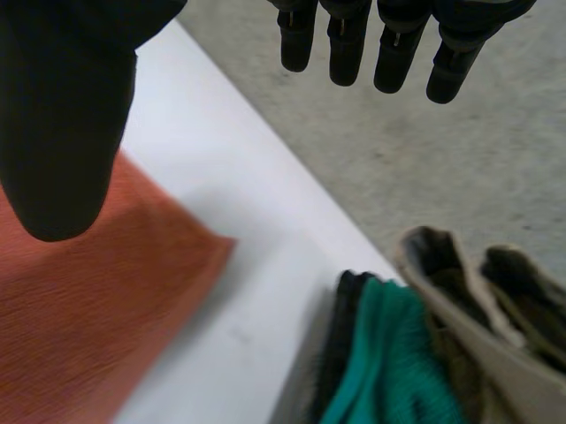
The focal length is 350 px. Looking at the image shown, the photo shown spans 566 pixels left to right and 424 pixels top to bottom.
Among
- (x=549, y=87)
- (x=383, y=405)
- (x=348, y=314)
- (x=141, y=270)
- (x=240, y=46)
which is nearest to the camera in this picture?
(x=383, y=405)

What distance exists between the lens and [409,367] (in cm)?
16.9

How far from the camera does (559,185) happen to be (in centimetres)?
50.4

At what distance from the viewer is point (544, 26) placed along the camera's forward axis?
1.477 ft

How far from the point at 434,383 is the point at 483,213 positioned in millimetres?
469

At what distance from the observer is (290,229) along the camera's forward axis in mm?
429

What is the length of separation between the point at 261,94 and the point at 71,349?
50.3 cm

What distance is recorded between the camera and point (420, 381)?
160mm

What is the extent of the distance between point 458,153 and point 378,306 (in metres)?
0.37

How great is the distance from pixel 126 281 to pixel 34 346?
6.3 cm

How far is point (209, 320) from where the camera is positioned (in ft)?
0.83

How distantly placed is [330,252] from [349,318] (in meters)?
0.20

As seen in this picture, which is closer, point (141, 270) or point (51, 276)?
point (51, 276)

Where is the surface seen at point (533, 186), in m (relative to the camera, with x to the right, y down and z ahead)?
(0.378, -0.033, 0.514)

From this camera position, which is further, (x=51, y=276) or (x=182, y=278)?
(x=182, y=278)

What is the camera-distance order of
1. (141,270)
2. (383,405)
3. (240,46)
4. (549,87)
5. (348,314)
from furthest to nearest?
(240,46) > (549,87) > (348,314) > (141,270) > (383,405)

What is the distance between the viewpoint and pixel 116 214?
0.819 ft

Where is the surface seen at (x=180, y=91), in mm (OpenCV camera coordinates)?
(-125, -149, 438)

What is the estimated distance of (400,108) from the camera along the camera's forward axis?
53.6cm

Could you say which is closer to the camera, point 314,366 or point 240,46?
point 314,366

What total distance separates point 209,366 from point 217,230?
12.6cm

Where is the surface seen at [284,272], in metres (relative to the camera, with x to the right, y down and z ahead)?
(0.005, 0.065, 0.360)

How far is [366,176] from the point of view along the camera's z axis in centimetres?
58.7
